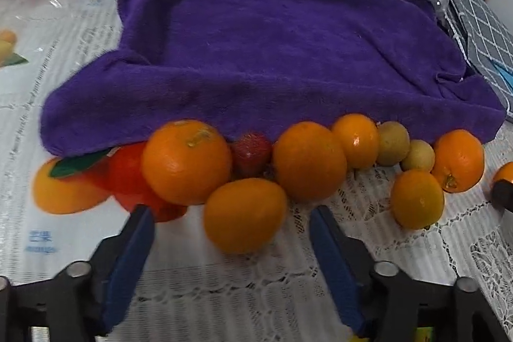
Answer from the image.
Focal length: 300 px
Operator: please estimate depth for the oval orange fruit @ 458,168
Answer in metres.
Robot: 0.149 m
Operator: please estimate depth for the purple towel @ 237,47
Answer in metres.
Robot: 0.225 m
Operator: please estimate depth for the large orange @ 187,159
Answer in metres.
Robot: 0.125 m
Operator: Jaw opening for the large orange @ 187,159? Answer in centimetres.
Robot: 3.9 cm
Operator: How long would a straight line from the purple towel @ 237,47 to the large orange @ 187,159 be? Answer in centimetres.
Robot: 12.9 cm
